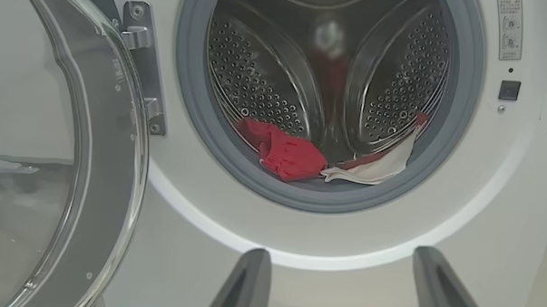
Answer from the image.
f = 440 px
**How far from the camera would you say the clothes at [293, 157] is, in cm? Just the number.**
55.3

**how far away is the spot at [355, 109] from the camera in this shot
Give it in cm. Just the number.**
78.8

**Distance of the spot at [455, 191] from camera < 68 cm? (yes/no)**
Yes

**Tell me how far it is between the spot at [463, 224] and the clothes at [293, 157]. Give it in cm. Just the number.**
22.0

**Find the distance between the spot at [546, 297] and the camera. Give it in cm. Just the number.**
78.6

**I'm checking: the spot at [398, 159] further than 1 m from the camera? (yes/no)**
No

